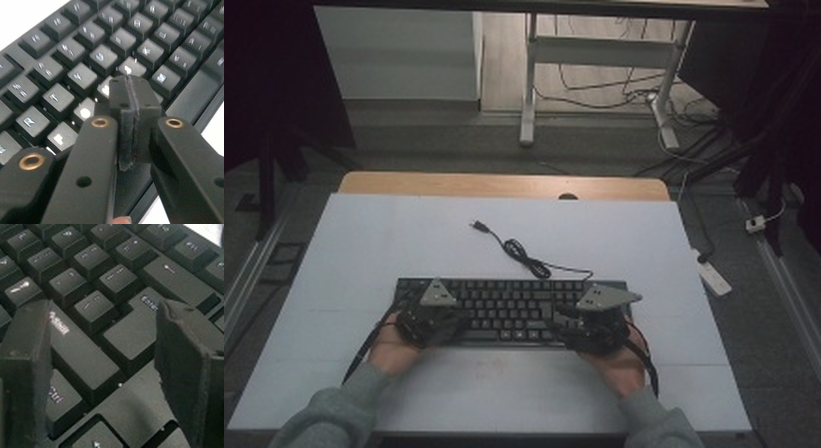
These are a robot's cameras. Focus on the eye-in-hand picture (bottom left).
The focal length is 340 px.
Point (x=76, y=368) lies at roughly 135 mm from the camera.
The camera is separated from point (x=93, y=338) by 148 mm.
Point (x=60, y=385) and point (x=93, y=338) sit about 28 mm from each other.
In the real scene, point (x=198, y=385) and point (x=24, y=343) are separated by 39 mm, point to point.
